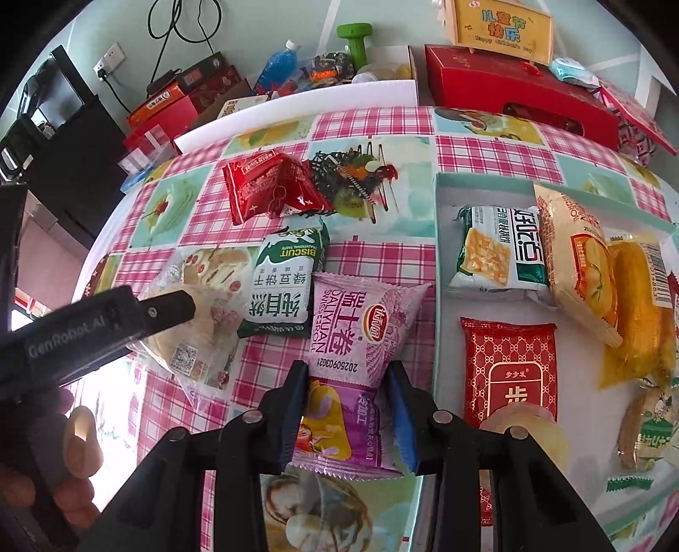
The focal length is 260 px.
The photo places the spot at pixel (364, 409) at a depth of 99 millimeters.
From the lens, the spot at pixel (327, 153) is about 220 millimeters away.
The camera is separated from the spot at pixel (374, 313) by 115 millimeters.
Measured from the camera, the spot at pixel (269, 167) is 166 millimeters away.
